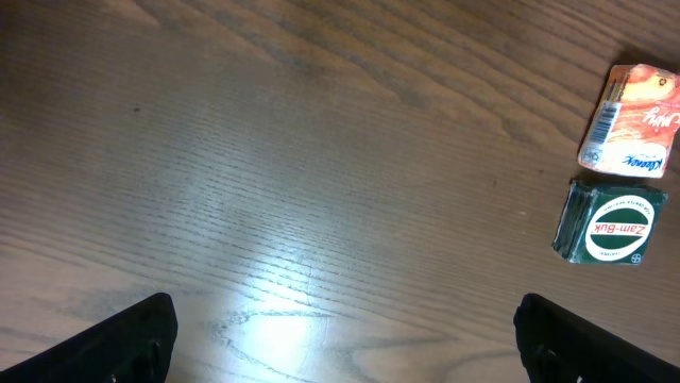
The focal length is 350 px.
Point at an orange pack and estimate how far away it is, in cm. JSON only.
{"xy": [627, 145], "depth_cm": 24.0}
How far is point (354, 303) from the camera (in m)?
0.29
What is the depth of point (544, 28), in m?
0.24
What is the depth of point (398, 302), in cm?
29.6
